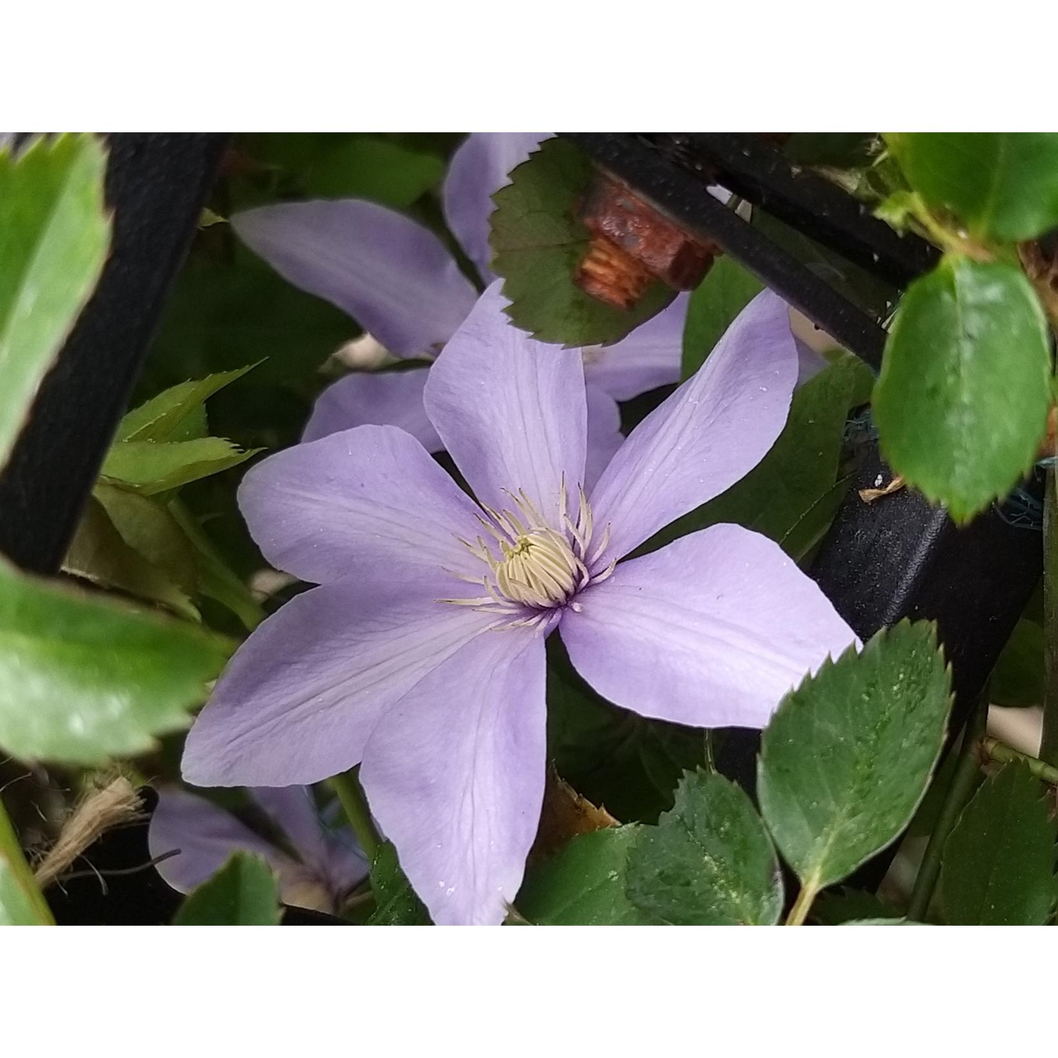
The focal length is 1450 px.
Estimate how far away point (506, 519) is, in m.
0.227
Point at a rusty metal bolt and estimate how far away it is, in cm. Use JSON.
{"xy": [635, 248], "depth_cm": 21.1}
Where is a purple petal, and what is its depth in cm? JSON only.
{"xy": [320, 682], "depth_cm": 22.1}
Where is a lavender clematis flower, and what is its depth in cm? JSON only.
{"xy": [502, 590], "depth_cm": 22.6}
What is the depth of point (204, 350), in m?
0.227
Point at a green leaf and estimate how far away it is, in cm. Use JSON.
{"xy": [853, 752], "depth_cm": 20.4}
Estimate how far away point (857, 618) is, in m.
0.212
